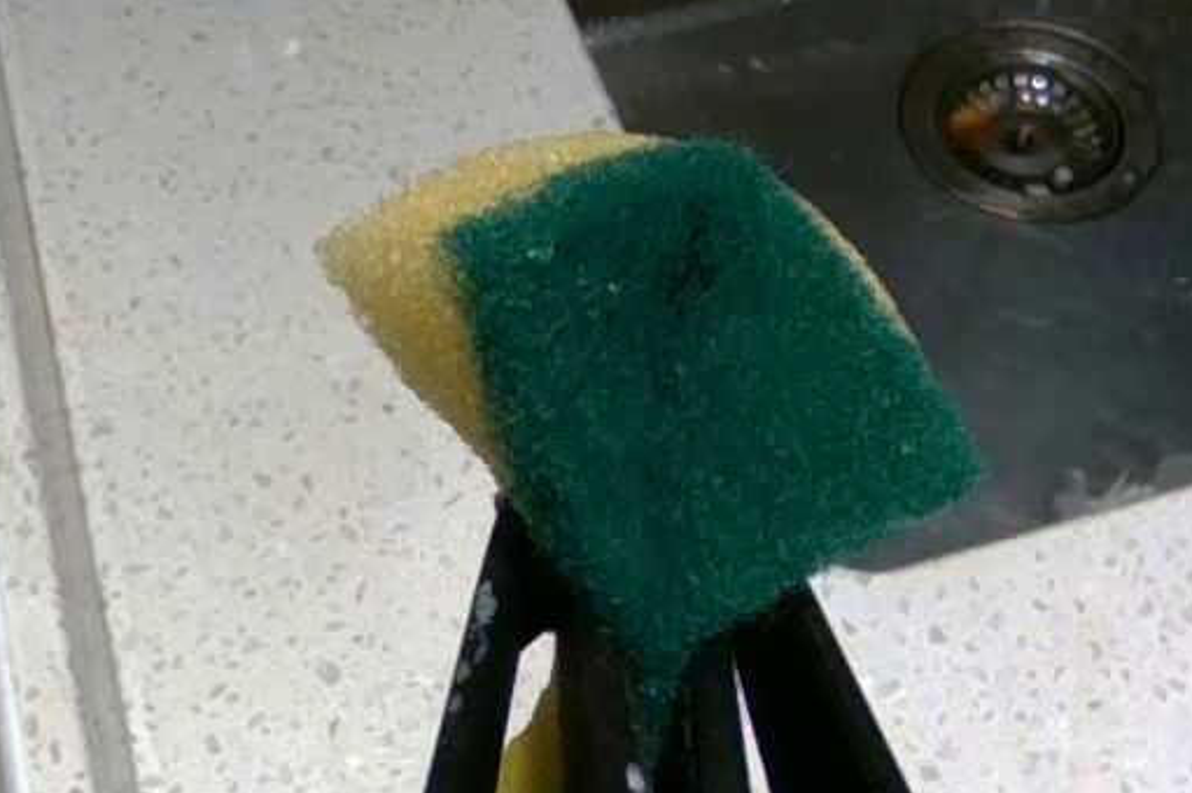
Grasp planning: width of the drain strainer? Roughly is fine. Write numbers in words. four inches
